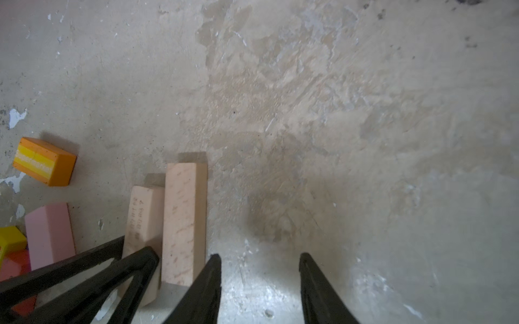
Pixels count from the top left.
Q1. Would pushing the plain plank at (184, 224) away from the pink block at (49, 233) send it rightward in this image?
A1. yes

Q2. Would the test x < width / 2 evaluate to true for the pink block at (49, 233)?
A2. yes

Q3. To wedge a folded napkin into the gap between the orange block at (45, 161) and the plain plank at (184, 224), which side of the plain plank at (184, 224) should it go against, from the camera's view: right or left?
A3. left

